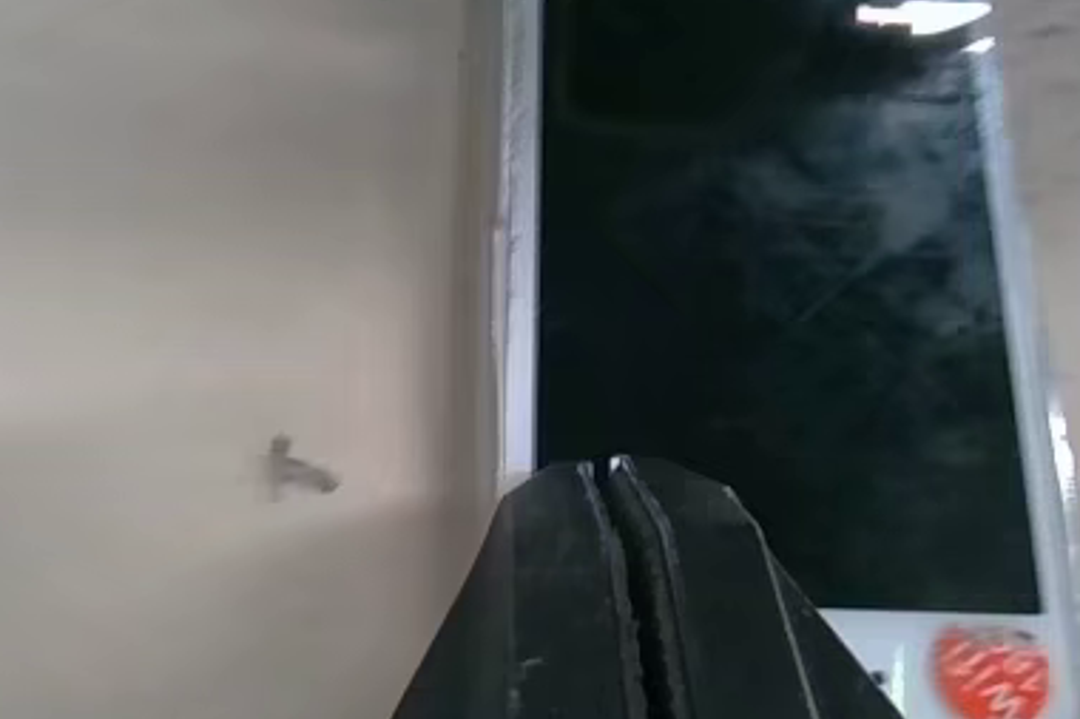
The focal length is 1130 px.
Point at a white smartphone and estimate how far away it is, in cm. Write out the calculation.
Position in the image: (765, 257)
Endpoints: (489, 335), (1028, 250)
Apparent size = √((1028 − 489)² + (335 − 250)²) = 546 px
Physical size ≈ 5.9 cm
Depth = focal length × physical size ÷ apparent size = 1130 × 5.9 ÷ 546 = 12.2 cm
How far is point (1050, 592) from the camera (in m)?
0.110
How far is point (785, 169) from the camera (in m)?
0.122
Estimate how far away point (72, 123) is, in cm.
13.1
